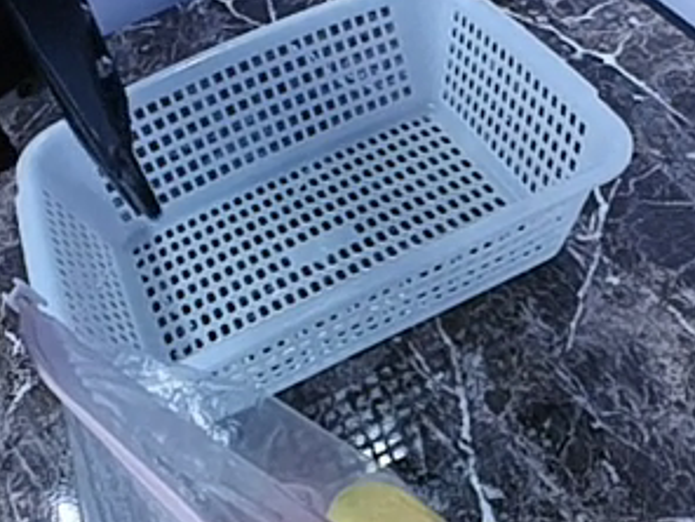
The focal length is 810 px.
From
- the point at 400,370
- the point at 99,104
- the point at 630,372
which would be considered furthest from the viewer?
the point at 400,370

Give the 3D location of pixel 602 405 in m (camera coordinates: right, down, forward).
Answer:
(0.149, 0.083, 0.449)

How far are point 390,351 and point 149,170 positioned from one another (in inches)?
9.20

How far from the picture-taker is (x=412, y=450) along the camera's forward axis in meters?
0.454

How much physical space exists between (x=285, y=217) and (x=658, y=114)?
304 mm

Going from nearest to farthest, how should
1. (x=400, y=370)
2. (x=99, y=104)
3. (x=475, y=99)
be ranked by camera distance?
(x=99, y=104) < (x=400, y=370) < (x=475, y=99)

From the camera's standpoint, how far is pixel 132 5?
872 millimetres

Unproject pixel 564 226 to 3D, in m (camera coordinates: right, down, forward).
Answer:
(0.132, -0.022, 0.479)

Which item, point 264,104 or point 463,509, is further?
point 264,104

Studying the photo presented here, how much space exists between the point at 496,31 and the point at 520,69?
35 mm

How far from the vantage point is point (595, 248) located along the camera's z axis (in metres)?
0.525

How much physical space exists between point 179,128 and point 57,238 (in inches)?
5.22

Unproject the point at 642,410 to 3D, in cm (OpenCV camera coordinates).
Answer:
(17.2, 8.5, 44.1)

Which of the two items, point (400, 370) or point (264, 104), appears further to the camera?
point (264, 104)

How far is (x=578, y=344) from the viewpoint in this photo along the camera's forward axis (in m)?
0.479

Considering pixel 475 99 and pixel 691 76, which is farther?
pixel 691 76

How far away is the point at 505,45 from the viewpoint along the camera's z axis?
52.7 cm

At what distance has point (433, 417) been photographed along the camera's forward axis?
466 millimetres

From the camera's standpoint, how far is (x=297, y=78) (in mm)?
597

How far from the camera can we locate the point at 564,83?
480 mm

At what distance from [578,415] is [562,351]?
4.5 centimetres

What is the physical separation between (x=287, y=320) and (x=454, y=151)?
257mm

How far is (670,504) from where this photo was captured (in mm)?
401
